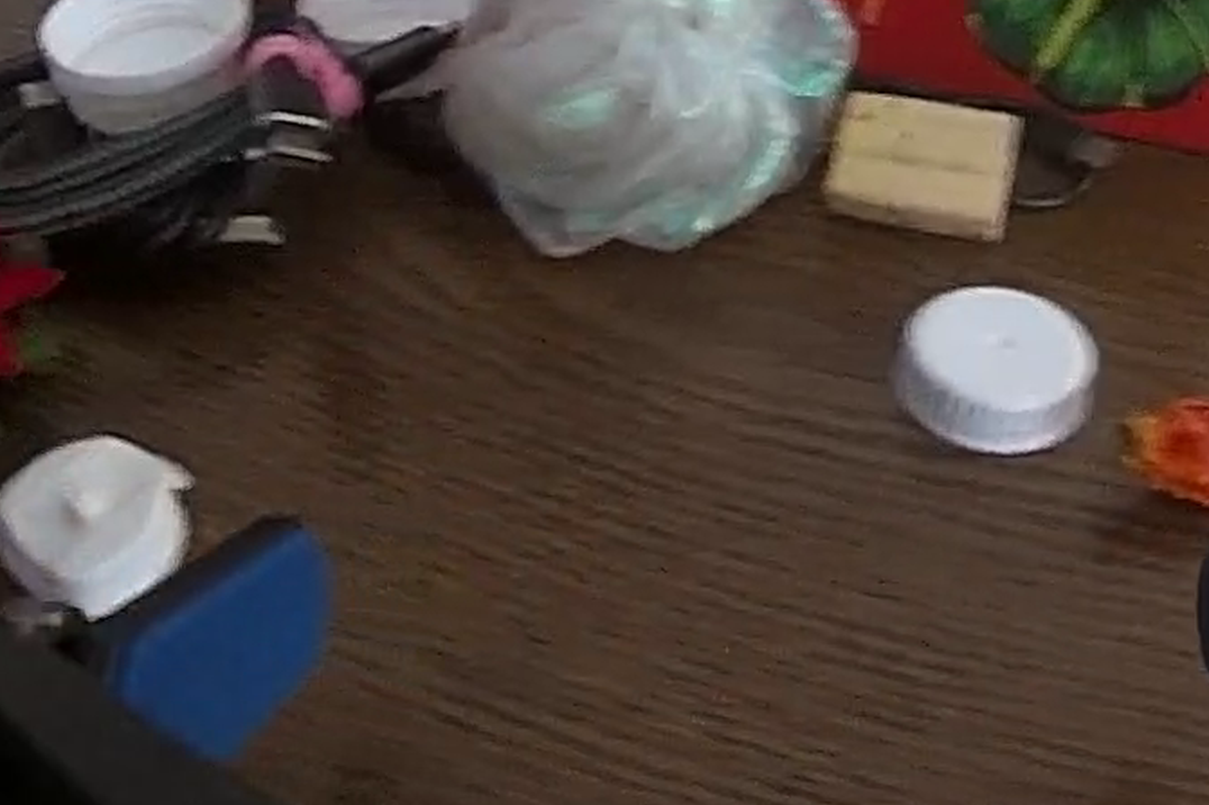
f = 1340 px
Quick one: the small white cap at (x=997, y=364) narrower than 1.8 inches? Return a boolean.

True

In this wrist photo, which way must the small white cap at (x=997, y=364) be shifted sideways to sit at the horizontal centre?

Left

